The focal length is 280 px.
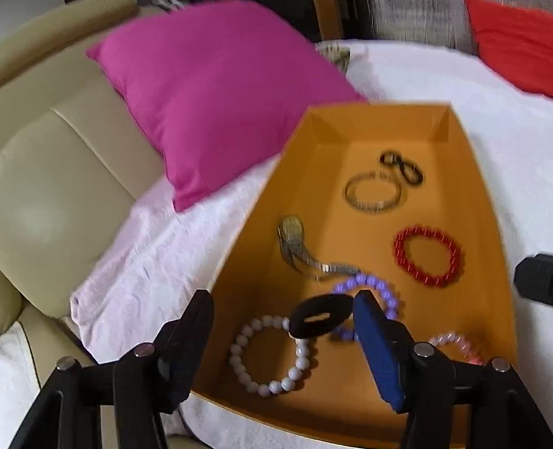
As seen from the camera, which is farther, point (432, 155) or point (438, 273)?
point (432, 155)

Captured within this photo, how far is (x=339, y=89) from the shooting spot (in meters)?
0.436

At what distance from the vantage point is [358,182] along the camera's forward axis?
31.1 centimetres

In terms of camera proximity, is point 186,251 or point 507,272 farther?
point 186,251

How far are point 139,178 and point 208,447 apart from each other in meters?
0.367

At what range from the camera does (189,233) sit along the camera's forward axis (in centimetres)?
33.6

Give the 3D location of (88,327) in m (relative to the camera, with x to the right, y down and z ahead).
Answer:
(-0.250, 0.137, 0.294)

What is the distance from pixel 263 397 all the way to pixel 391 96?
0.591 meters

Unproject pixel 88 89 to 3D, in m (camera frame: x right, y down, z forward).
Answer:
(-0.327, -0.234, 0.367)

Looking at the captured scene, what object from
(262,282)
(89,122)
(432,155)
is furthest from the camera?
(89,122)

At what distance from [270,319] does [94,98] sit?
43.7cm

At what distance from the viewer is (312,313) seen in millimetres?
164

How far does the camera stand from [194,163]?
1.135ft

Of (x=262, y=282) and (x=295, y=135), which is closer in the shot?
(x=262, y=282)

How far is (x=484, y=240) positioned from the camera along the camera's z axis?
0.182m

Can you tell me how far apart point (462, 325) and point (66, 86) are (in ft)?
2.186

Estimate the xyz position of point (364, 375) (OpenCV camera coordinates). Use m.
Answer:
(0.061, 0.105, 0.168)

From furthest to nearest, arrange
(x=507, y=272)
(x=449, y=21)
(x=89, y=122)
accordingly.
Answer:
(x=449, y=21) > (x=89, y=122) > (x=507, y=272)

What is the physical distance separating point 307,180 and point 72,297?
0.362 metres

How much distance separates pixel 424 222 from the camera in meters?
0.244

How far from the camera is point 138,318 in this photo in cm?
27.6

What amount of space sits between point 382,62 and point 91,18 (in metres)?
0.677

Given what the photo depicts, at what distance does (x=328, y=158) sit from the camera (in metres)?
0.363
